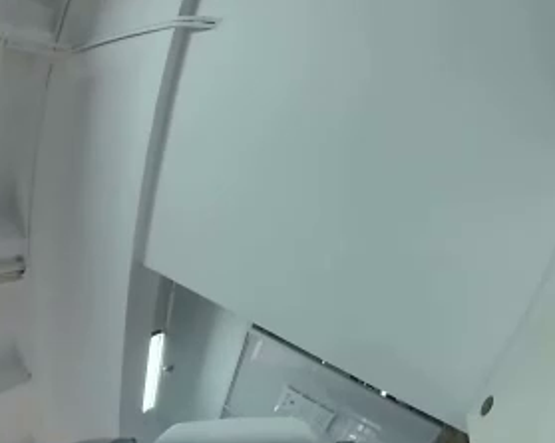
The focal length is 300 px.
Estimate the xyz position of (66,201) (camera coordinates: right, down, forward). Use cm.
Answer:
(-125.3, -17.7, 158.2)

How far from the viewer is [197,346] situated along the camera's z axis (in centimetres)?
393.0

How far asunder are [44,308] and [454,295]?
2.59 metres

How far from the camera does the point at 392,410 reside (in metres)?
2.99

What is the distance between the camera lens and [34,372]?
7.029 ft

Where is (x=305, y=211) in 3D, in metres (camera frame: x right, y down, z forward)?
(0.091, -0.034, 1.004)

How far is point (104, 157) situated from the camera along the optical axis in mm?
1396

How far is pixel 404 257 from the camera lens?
0.87 metres

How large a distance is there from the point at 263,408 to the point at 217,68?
4.17 m

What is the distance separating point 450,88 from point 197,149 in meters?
0.89

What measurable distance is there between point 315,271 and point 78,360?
1.84 meters

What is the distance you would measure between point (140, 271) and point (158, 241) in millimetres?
220

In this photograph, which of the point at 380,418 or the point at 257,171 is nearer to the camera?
the point at 257,171

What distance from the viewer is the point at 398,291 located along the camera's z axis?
2.865 ft

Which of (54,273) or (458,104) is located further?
(54,273)

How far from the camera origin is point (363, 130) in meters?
0.92

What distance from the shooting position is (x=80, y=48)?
4.806ft

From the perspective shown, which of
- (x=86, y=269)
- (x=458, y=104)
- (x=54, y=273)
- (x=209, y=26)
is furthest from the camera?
(x=54, y=273)

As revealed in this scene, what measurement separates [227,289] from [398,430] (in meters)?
3.30

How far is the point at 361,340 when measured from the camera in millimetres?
920

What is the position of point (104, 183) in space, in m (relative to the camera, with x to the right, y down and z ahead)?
(-0.863, -0.226, 1.402)

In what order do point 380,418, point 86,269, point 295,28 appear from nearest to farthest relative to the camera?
1. point 295,28
2. point 86,269
3. point 380,418

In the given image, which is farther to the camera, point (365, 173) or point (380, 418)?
point (380, 418)
